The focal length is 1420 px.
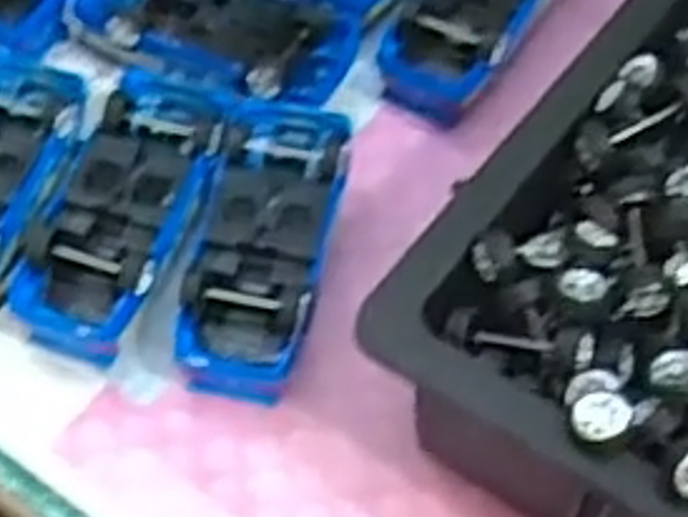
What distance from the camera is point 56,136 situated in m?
0.615

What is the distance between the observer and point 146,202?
23.32 inches

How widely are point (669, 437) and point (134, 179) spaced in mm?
252

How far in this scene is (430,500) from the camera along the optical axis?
0.551 m

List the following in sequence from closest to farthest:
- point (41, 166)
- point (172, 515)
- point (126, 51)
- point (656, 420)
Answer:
point (656, 420), point (172, 515), point (41, 166), point (126, 51)

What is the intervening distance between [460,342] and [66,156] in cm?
20.7

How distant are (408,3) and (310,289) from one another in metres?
0.179

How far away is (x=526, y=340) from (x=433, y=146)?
0.628 ft

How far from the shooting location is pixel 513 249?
507 millimetres

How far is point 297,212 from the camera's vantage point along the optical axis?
0.588m

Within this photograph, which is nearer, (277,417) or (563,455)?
(563,455)

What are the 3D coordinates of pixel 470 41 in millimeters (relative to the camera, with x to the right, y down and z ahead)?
(59, -102, 675)

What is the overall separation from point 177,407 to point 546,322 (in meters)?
0.161

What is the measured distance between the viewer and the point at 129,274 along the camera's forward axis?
565 mm

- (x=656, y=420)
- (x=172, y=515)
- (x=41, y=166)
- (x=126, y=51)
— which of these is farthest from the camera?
(x=126, y=51)

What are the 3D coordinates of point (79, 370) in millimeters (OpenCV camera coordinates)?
(-109, 46, 582)

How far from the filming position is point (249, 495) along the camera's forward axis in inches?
21.53

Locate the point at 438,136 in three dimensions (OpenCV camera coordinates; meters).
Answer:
(0.044, -0.057, 0.676)

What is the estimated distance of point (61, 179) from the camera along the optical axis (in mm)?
608

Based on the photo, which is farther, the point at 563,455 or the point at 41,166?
the point at 41,166

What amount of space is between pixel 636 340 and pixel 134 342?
209 mm

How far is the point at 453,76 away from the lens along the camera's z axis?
26.64 inches
